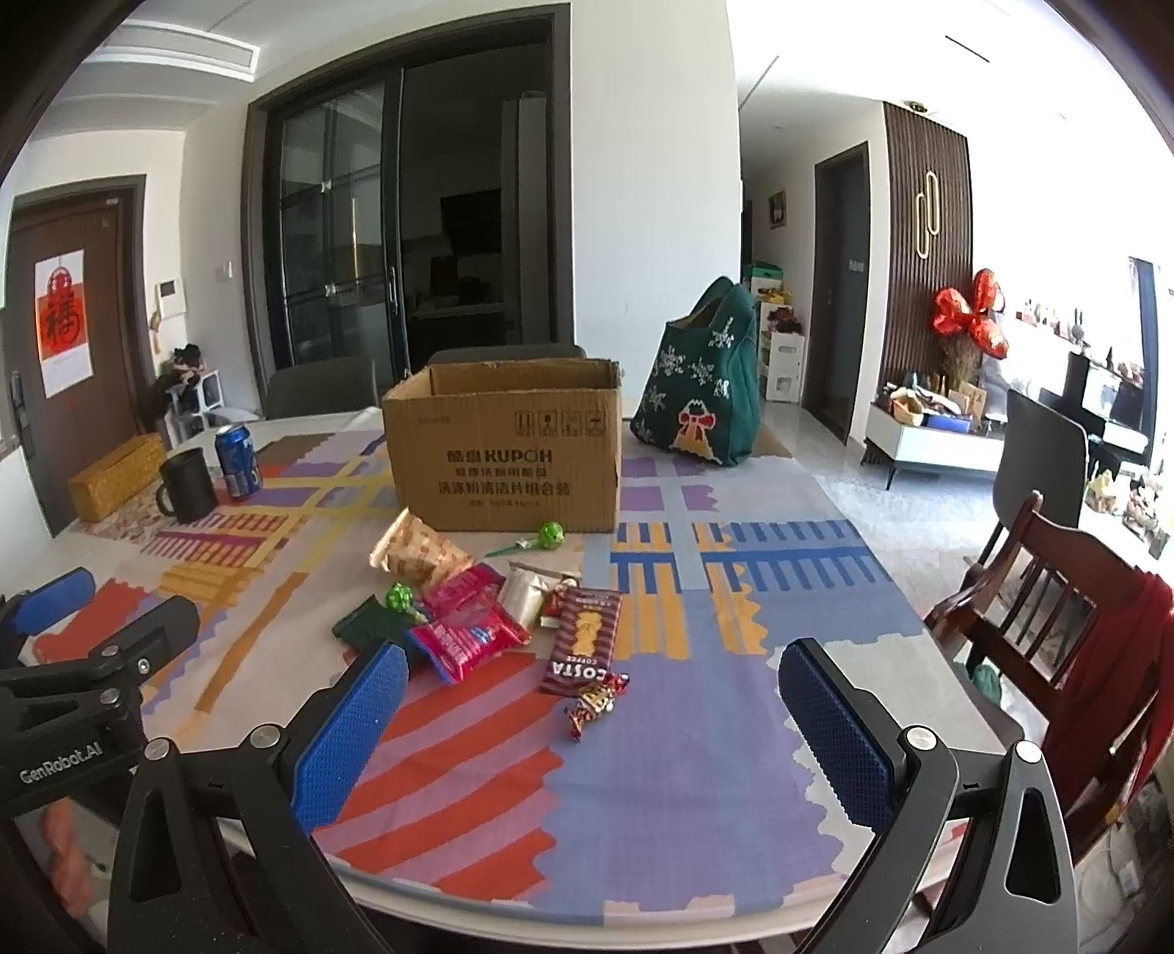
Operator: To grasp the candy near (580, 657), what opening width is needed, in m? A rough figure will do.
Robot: My estimate is 0.04 meters.
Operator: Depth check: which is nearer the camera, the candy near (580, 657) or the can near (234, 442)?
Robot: The closer one is the candy.
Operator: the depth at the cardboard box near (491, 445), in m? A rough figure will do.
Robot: 0.41 meters from the camera.
